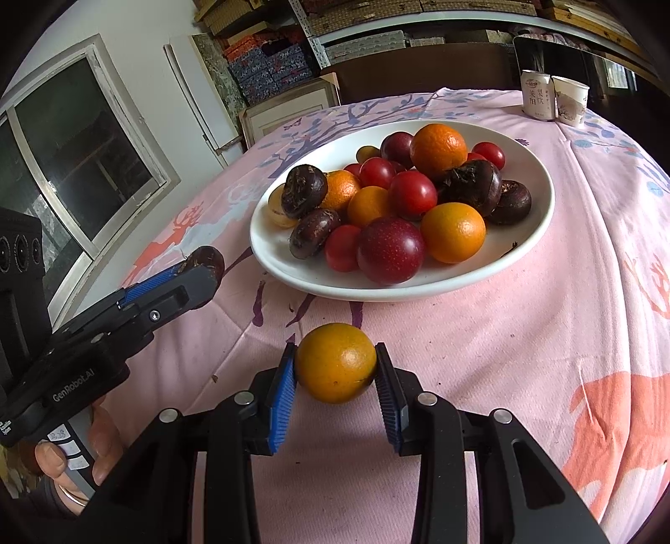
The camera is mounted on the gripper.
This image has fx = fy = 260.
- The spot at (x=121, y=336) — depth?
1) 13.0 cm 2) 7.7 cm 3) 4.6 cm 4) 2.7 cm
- 2) 7.7 cm
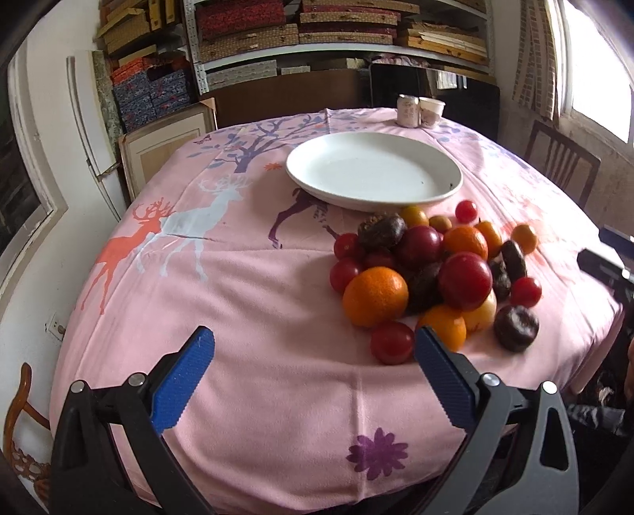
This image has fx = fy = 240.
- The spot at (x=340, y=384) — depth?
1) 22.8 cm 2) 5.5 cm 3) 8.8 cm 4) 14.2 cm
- 4) 14.2 cm
